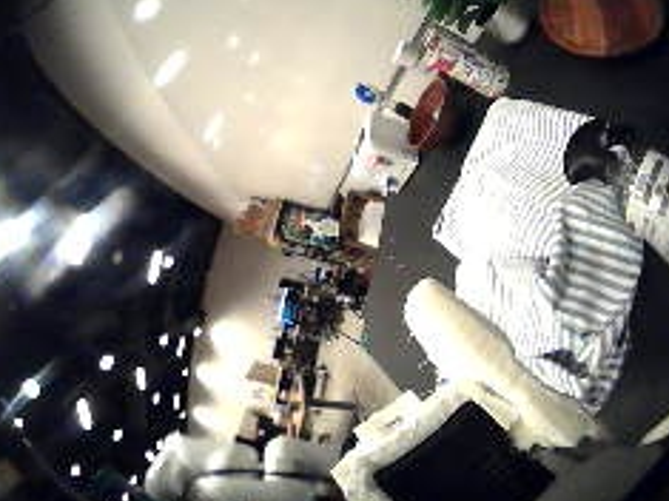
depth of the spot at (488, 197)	0.3 m
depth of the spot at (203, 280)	5.8 m
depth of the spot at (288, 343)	5.5 m
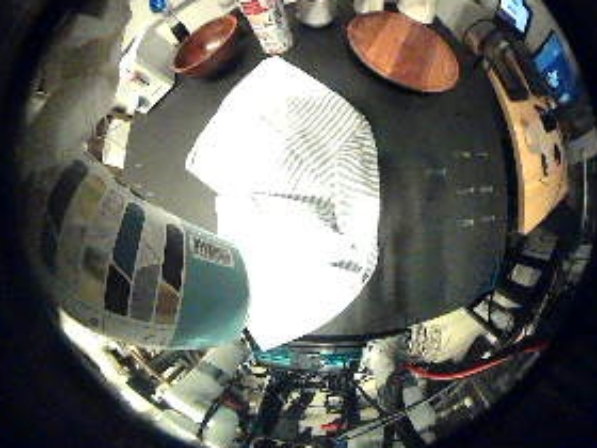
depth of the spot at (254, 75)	0.2 m
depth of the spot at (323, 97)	0.2 m
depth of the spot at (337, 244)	0.2 m
